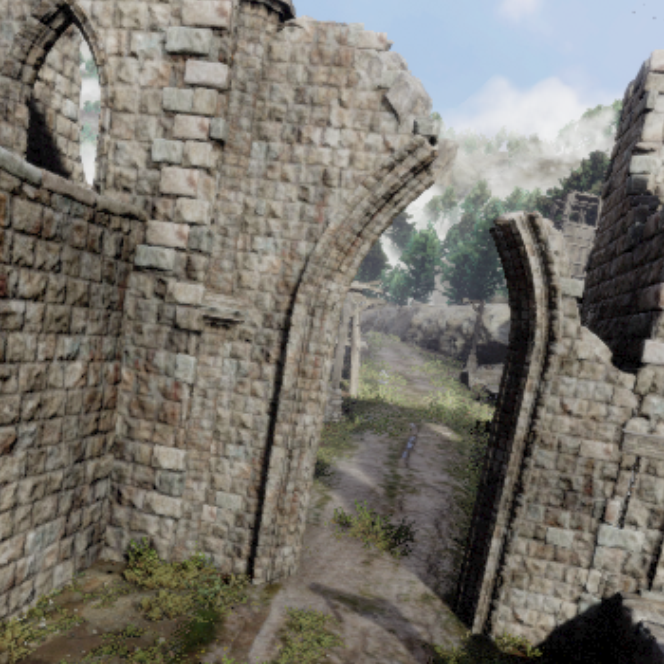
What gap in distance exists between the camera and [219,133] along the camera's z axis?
33.8 feet

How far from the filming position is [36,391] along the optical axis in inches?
332

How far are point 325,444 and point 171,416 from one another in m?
9.77

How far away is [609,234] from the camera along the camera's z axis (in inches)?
545

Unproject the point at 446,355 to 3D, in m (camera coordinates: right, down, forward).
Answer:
(9.11, 2.16, 49.17)

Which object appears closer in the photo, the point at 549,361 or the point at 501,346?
the point at 549,361

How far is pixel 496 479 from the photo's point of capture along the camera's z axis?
991 centimetres

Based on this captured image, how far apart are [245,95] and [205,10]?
4.31 ft

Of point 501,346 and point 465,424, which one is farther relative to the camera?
point 501,346

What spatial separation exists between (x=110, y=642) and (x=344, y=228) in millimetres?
7334

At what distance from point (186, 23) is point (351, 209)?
12.7 feet

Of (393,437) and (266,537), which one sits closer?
(266,537)

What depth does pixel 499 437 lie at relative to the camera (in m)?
9.99

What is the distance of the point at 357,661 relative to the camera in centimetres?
838

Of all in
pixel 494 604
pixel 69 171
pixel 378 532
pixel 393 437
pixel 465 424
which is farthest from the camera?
pixel 465 424

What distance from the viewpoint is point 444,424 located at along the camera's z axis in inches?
955

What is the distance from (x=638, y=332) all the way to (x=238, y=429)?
22.2ft

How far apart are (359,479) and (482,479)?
259 inches

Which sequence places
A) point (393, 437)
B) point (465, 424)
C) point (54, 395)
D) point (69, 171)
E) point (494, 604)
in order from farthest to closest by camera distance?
point (465, 424)
point (393, 437)
point (69, 171)
point (494, 604)
point (54, 395)

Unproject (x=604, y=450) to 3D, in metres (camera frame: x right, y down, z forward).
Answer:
(4.30, 1.91, 9.55)

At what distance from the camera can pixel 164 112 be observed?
34.7 feet

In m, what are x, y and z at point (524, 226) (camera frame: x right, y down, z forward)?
(2.92, -1.52, 9.78)

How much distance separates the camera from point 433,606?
33.5 ft
